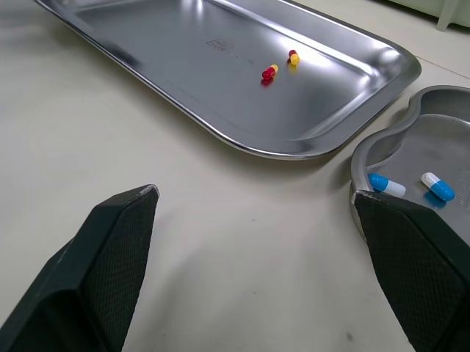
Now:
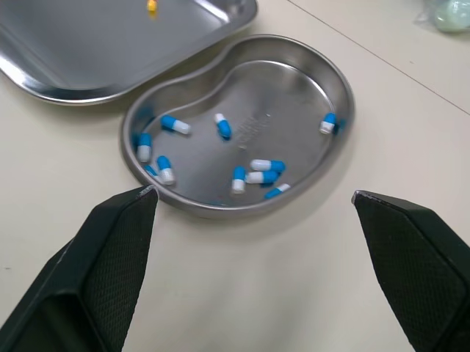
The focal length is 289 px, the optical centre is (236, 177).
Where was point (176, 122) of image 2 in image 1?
[389, 183]
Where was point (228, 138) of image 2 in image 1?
[445, 202]
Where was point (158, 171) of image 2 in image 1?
hidden
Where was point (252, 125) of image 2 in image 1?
[461, 187]
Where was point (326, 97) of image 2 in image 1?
out of view
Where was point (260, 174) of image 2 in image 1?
out of view
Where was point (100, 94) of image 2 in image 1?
[314, 148]
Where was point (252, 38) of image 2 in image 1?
[435, 91]
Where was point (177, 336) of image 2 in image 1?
out of view
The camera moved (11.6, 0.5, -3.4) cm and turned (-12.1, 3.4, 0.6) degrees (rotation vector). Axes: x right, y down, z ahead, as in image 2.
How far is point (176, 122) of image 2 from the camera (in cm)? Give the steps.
Match in image 1: (389, 183)
Lens distortion: small
Without the rotation = (389, 183) rotated by (12.1, -3.4, -0.6) degrees = (370, 120)
Shift in x = 370 - 176 = 194 px
Pixels from centre = 370 - 236 = 134 px
Depth = (focal length * move right - pixels from centre * move ahead) / shift = (289 * 11.6 - 134 * (-3.4)) / 194 = (3352.4 - (-455.6)) / 194 = 3808 / 194 = 19.6 cm
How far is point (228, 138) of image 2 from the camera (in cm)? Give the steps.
Match in image 1: (445, 202)
Lens distortion: small
Without the rotation = (445, 202) rotated by (12.1, -3.4, -0.6) degrees = (421, 139)
Shift in x = 421 - 228 = 193 px
Pixels from centre = 421 - 236 = 185 px
Depth = (focal length * move right - pixels from centre * move ahead) / shift = (289 * 11.6 - 185 * (-3.4)) / 193 = (3352.4 - (-629)) / 193 = 3981.4 / 193 = 20.6 cm
